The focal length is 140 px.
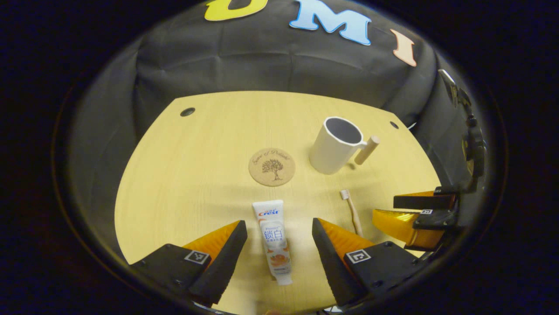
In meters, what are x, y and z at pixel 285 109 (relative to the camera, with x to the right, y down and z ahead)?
(0.019, -0.191, 0.429)

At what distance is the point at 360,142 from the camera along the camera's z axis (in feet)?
0.732

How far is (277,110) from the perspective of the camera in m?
0.422

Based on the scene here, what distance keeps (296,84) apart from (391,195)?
640 mm

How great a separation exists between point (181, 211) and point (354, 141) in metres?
0.387

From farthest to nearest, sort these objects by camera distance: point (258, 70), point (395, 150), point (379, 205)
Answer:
point (258, 70), point (395, 150), point (379, 205)

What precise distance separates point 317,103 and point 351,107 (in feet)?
0.576

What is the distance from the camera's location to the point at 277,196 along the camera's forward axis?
0.261 metres

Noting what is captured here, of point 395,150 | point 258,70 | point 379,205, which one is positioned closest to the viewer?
point 379,205

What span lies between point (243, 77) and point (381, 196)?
0.731 m

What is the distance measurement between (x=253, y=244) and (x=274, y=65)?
0.710 m

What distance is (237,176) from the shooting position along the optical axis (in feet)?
0.904

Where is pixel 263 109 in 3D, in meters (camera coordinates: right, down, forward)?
(-0.052, -0.187, 0.418)

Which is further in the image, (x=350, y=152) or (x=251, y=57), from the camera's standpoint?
(x=251, y=57)

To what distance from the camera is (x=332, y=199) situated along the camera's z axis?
26.5 centimetres

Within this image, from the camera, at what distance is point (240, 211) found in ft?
0.774

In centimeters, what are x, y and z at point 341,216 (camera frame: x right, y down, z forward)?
(12.6, 12.8, 24.5)

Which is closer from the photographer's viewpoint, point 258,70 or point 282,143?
point 282,143

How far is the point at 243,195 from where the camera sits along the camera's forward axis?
25.4cm

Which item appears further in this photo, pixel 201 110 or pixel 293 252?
pixel 201 110

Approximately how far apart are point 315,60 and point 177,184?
715 mm

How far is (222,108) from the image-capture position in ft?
1.343

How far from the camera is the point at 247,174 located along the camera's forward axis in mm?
281
